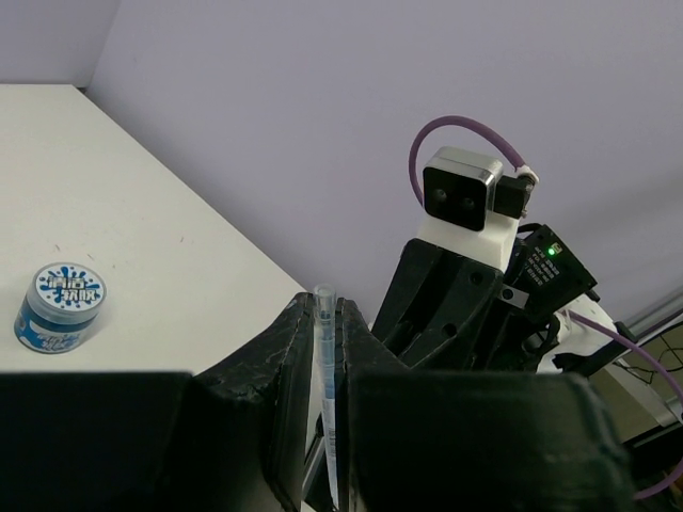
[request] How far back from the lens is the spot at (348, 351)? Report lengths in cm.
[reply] It's about 9.3cm away.
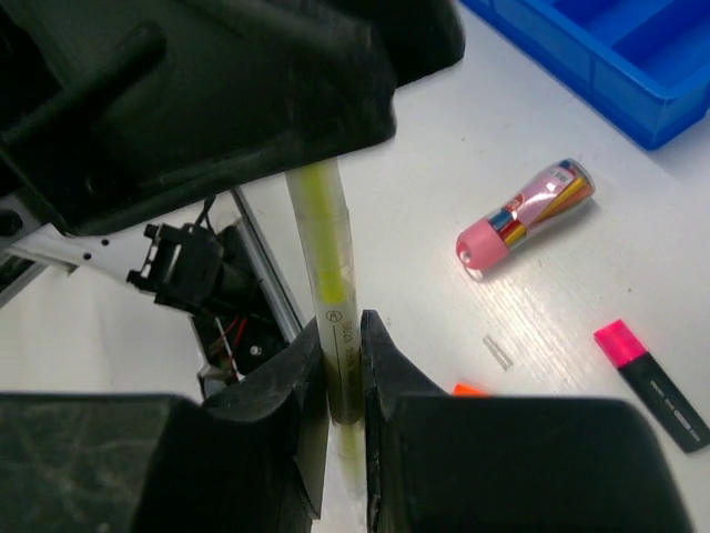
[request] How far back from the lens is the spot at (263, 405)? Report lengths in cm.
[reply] It's about 7.0cm away.
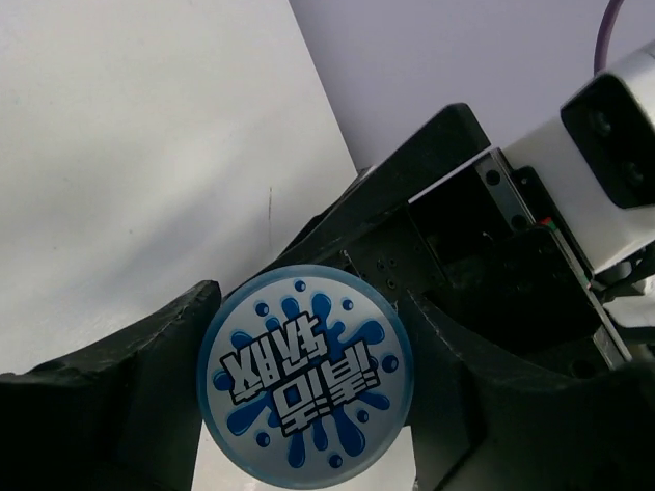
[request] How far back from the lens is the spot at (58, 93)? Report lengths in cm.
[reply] It's about 30.6cm away.
